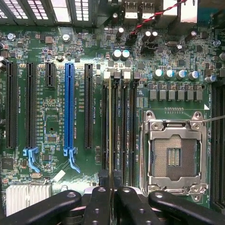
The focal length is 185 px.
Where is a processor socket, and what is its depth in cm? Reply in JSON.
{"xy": [174, 157], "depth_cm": 20.5}
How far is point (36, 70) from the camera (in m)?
0.199
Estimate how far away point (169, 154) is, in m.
0.204
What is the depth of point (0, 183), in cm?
19.5
